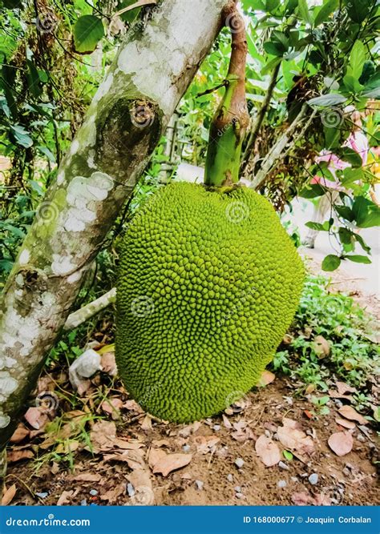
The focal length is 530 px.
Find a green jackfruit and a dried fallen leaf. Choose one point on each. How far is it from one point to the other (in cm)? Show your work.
Green jackfruit: at (203, 298), depth ≈ 97.5 cm
Dried fallen leaf: at (167, 461), depth ≈ 140.9 cm
Difference in the image plane ≈ 46.7 cm
Depth difference = 140.9 - 97.5 = 43.4 cm
Straight-line distance = √(difference in the image plane² + depth difference²) = √(46.7² + 43.4²) = 63.8 cm
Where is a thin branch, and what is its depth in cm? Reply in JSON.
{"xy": [90, 310], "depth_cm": 129.7}
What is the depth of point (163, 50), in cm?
82.6
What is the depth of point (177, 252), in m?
0.98
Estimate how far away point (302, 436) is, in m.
1.55
